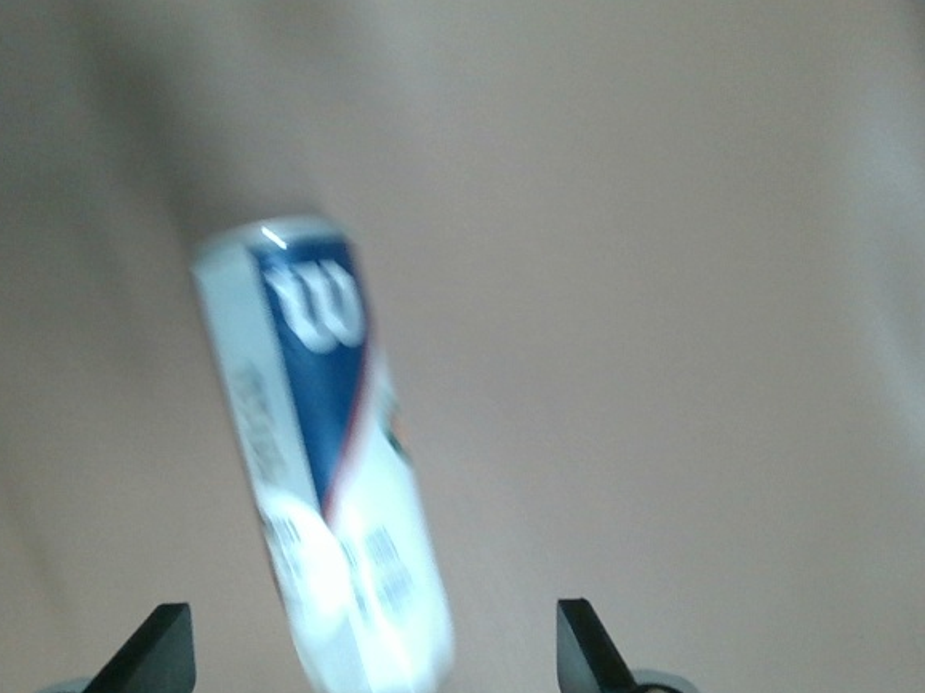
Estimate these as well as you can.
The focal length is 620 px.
Does the can located at column 301, row 359 appear on the left or right relative to the tool tip?
a) right
b) left
b) left

Approach-axis distance from fingertips to the can located at column 301, row 359, please.
a) 0.055 m
b) 0.098 m
c) 0.173 m
b) 0.098 m

